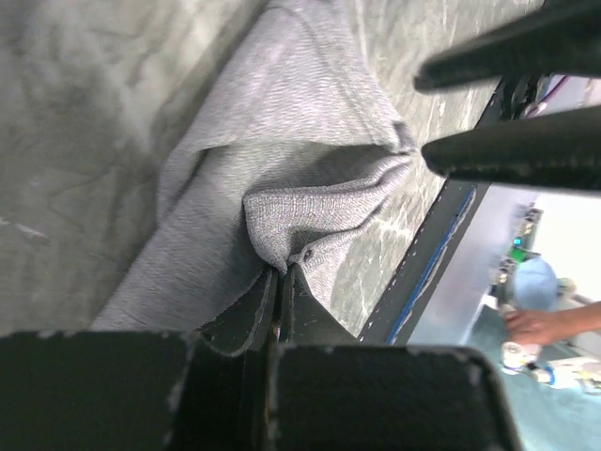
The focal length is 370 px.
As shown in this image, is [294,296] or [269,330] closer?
[269,330]

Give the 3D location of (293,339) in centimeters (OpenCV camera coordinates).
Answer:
(-0.1, 2.3, 7.5)

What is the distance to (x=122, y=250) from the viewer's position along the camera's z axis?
0.11 meters

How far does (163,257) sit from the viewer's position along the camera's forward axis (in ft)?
0.36

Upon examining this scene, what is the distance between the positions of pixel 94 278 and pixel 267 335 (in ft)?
0.20

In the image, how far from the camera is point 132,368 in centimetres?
3.2

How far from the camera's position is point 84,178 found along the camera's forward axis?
95mm

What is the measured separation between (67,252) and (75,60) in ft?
0.16

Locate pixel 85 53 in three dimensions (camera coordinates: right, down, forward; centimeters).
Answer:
(-5.0, -4.1, 8.5)

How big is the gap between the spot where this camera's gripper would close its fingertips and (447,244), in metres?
0.26

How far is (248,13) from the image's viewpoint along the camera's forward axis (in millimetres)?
112

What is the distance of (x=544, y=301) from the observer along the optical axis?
0.85m

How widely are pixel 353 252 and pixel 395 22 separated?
0.407ft

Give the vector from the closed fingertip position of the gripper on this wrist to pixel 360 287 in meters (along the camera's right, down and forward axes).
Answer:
(0.048, 0.023, 0.103)

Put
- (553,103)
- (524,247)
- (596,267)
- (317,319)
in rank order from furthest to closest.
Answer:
(596,267) > (524,247) > (553,103) > (317,319)

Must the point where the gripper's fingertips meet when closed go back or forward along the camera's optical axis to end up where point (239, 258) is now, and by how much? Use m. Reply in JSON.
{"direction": "back", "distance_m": 0.018}

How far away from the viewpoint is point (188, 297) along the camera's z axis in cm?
12.1

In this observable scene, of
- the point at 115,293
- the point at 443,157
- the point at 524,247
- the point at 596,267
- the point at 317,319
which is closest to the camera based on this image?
the point at 443,157

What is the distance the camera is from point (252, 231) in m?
0.12

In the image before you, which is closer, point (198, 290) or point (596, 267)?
point (198, 290)

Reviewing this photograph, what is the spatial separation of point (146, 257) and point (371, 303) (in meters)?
0.20

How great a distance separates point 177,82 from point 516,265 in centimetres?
85.0

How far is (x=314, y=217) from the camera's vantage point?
133 mm

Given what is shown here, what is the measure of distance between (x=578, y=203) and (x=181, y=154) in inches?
46.79

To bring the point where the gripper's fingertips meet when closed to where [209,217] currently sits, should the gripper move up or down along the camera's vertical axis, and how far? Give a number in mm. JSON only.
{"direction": "up", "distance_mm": 21}

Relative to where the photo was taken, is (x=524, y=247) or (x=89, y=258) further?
(x=524, y=247)

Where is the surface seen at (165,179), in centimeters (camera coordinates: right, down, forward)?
(-3.9, -1.4, 10.8)
